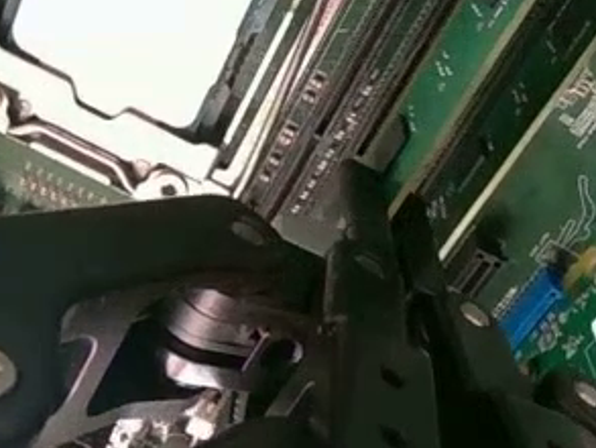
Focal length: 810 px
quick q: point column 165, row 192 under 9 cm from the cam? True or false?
false
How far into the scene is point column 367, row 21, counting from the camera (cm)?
approximately 17.1 cm
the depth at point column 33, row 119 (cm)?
approximately 18.6 cm
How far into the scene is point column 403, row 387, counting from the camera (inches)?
approximately 3.7 in
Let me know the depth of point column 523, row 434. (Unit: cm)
approximately 9.5 cm
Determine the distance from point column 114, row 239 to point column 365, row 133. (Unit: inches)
approximately 3.6 in
